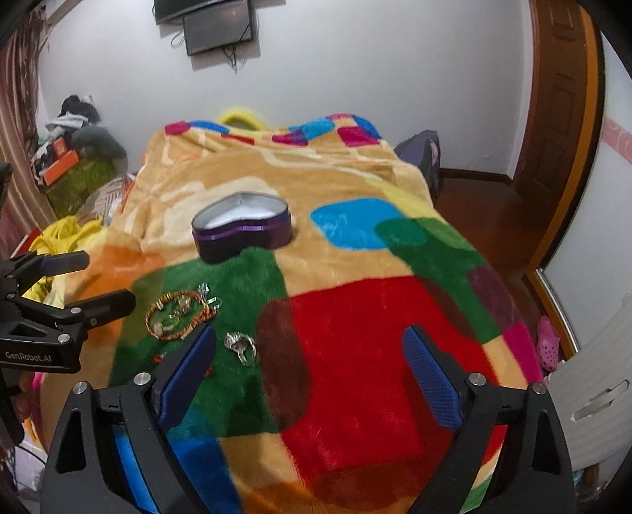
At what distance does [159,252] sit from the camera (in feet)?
0.810

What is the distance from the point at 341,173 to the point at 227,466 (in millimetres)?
380

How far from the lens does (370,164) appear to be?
487 millimetres

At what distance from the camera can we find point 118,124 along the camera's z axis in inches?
44.29

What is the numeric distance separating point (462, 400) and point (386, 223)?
217mm

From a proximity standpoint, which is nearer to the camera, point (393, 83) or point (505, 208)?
point (393, 83)

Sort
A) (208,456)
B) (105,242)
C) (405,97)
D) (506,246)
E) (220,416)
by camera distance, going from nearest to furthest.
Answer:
(208,456)
(220,416)
(105,242)
(506,246)
(405,97)

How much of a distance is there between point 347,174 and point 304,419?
0.336 meters

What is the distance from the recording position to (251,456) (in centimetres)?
9.8

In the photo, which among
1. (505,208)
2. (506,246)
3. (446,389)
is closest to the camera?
(446,389)

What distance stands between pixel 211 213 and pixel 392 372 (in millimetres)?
237

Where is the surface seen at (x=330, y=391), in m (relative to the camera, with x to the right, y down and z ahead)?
(0.009, 0.078, 0.130)

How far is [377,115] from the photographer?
4.278 feet

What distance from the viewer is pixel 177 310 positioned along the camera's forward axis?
0.592 ft

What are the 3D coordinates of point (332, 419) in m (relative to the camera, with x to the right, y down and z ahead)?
(0.010, 0.091, 0.118)

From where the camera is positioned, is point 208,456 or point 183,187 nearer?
point 208,456

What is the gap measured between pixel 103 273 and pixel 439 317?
0.306 meters

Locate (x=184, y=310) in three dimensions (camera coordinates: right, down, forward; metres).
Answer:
(-0.108, 0.043, 0.181)

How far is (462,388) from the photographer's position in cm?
6.7

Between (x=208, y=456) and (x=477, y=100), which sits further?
(x=477, y=100)

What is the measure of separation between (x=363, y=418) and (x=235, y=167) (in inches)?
15.39

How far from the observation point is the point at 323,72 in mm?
1116

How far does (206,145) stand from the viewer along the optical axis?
59.7 centimetres
